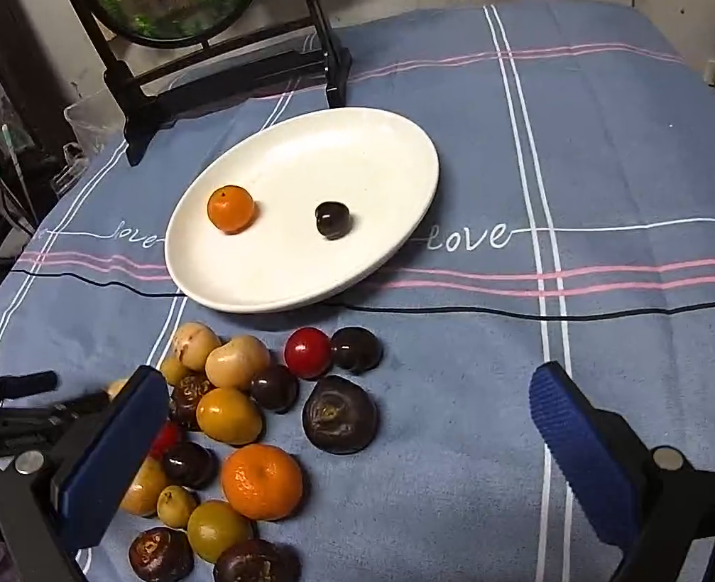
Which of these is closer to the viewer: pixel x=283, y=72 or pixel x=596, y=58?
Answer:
Pixel x=596, y=58
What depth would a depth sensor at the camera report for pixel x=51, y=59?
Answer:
About 1.236 metres
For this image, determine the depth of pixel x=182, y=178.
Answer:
About 0.500 metres
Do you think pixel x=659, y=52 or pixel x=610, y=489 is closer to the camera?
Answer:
Pixel x=610, y=489
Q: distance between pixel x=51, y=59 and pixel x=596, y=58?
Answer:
About 1.836 metres
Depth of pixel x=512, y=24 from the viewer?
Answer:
About 0.490 metres
